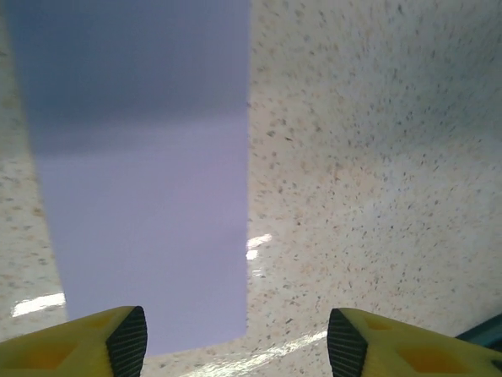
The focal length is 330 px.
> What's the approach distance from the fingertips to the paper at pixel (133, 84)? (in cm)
9.1 centimeters.
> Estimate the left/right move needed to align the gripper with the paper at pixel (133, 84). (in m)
0.048 meters left.
